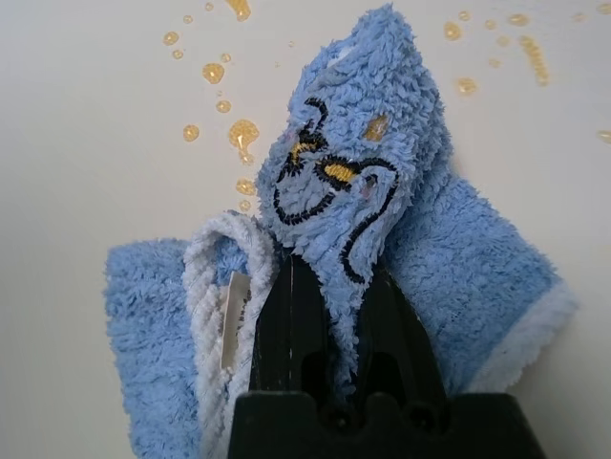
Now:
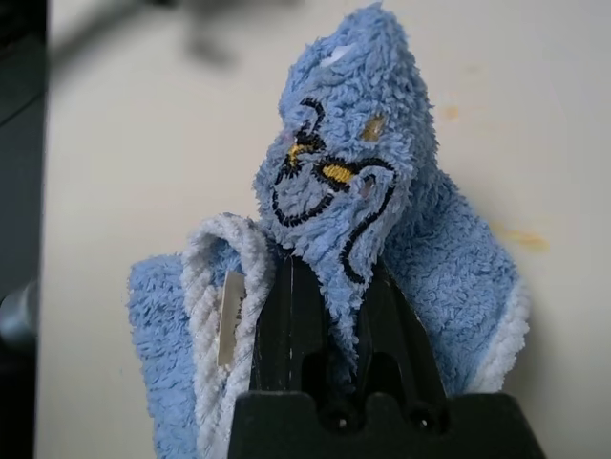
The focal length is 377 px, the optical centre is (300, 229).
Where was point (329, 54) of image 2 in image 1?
moved
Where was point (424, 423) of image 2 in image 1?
on the gripper
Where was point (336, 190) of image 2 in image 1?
moved
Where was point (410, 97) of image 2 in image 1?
moved
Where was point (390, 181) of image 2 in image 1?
moved
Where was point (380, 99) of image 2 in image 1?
moved
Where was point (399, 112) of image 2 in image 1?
moved
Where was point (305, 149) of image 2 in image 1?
moved
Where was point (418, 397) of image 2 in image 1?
on the gripper
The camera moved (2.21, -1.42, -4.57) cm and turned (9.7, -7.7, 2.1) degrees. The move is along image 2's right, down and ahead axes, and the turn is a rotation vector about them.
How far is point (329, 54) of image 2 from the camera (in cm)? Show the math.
Match in image 1: it moved, so can't triangulate
Depth by eye ≈ 10.4 cm
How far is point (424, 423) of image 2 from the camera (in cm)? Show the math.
Match in image 1: it moves with the camera, so can't triangulate
Depth by eye ≈ 6.6 cm
